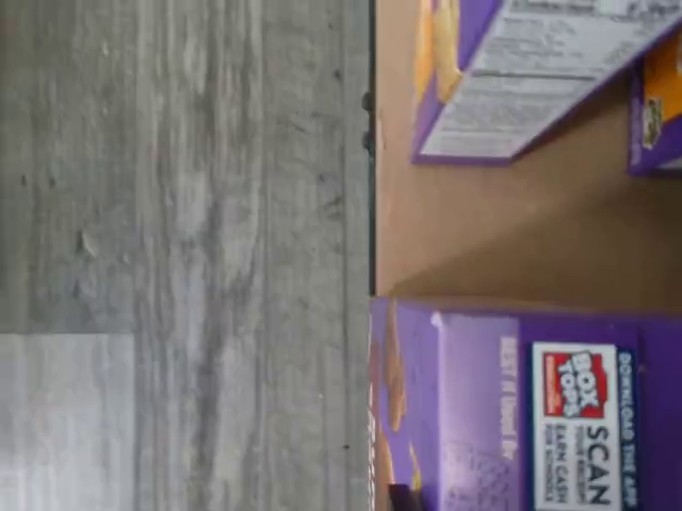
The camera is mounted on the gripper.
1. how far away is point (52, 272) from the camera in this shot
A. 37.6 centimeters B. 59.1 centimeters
A.
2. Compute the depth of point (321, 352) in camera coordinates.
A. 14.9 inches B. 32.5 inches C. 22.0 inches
A.
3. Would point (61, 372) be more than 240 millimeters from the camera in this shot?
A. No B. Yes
B.
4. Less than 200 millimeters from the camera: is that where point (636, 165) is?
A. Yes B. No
B.
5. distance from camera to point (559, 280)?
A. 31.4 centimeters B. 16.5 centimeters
A.
